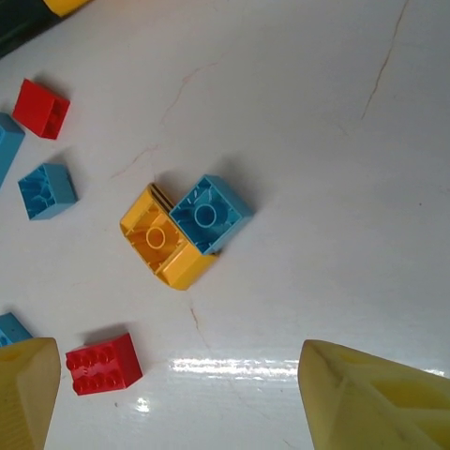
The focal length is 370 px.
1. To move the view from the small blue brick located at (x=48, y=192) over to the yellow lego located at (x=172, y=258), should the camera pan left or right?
right
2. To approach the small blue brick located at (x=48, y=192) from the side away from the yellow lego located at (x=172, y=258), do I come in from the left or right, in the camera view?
left
